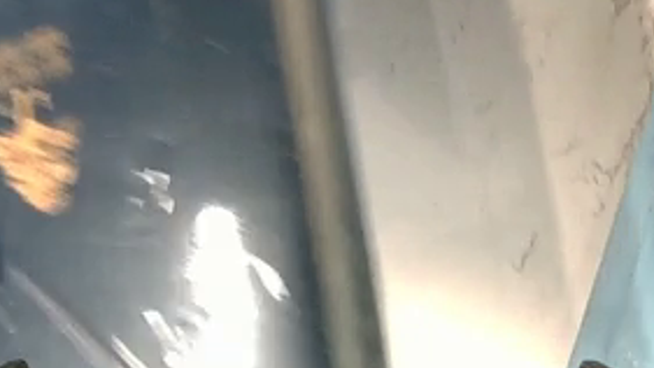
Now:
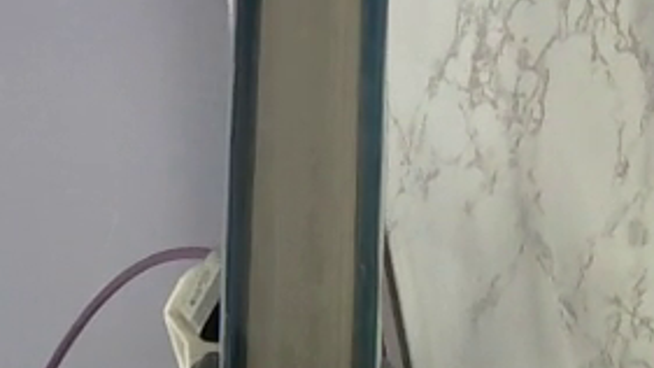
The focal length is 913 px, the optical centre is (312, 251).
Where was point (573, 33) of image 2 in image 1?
out of view
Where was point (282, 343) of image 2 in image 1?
moved
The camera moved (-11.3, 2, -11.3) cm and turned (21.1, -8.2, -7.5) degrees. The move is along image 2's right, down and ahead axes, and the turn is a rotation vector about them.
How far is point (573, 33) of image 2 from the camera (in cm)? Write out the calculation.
In image 1: out of view, so can't triangulate
Depth ≈ 43.6 cm
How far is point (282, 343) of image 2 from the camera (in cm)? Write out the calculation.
In image 1: it moved, so can't triangulate
Depth ≈ 11.1 cm
